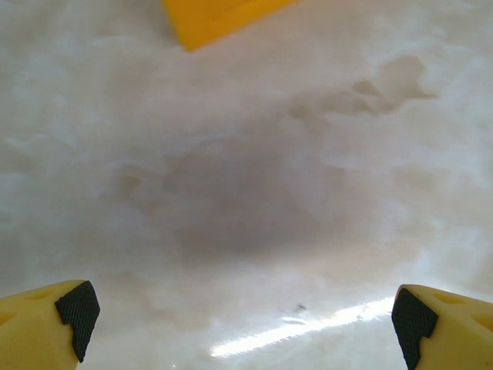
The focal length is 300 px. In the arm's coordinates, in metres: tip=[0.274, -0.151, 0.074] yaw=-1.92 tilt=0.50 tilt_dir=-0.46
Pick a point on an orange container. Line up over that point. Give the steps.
Orange container: at (219, 15)
Where the gripper would land: (236, 259)
Gap right in the image ~ -0.008 m
Gap up in the image ~ 0.108 m
Image right, in the arm's axes = (cos(yaw), sin(yaw)) = (cos(-1.92), sin(-1.92)) = (-0.342, -0.940)
Image up, in the arm's axes = (-sin(yaw), cos(yaw)) = (0.940, -0.342)
Move = gap right * image right + gap up * image up = -0.008 * (-0.342, -0.940) + 0.108 * (0.940, -0.342) = (0.104, -0.029) m
Goal = tip + move = (0.274, -0.151) + (0.104, -0.029) = (0.378, -0.180) m
Distance to move = sqrt(0.104**2 + (-0.029)**2) = 0.108 m
Lined up before the move (within 0.02 m)? 0.108 >= 0.02, so no
